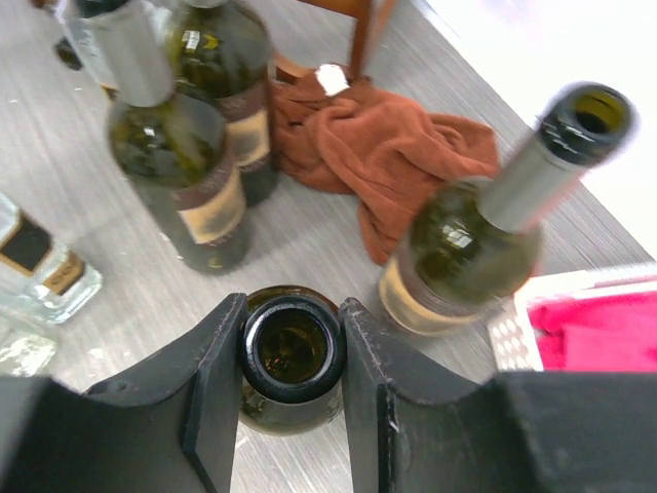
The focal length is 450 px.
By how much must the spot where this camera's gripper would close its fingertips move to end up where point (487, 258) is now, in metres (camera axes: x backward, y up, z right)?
(-0.078, 0.014, 0.092)

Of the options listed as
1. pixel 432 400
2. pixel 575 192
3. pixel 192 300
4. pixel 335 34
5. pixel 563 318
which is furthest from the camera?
pixel 335 34

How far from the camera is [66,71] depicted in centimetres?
50.4

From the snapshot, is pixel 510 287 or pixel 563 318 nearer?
pixel 510 287

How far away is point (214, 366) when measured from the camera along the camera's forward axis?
0.297ft

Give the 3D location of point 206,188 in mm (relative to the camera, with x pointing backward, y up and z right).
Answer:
(-281, 37, -78)

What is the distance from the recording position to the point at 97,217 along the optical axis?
438mm

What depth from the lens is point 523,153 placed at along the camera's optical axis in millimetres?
177

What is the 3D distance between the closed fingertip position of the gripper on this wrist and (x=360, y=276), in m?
0.289

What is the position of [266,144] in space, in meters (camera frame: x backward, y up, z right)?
(-0.371, 0.085, -0.052)

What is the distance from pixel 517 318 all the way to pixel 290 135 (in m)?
0.269

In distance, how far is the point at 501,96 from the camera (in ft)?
1.730

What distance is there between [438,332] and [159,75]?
239mm

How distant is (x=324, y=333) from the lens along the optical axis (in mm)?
122

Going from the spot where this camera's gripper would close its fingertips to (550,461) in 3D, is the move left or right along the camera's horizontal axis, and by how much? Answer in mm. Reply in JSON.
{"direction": "right", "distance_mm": 29}

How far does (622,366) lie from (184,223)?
0.343 m

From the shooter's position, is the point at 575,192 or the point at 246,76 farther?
the point at 575,192

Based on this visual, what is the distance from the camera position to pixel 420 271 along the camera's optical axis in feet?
0.840

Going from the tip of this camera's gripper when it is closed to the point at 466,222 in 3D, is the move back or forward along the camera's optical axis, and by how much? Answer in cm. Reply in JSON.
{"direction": "forward", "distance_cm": 7.8}

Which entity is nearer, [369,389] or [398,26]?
[369,389]

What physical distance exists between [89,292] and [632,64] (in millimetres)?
541

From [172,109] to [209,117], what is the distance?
25 mm

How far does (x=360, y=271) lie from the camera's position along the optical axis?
43.6 cm

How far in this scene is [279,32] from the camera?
54.4 centimetres

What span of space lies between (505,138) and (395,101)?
0.135 meters

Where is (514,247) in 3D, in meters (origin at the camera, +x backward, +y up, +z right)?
(-0.223, 0.000, 0.091)

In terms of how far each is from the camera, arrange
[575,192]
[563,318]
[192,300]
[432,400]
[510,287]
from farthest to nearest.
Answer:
1. [575,192]
2. [192,300]
3. [563,318]
4. [510,287]
5. [432,400]
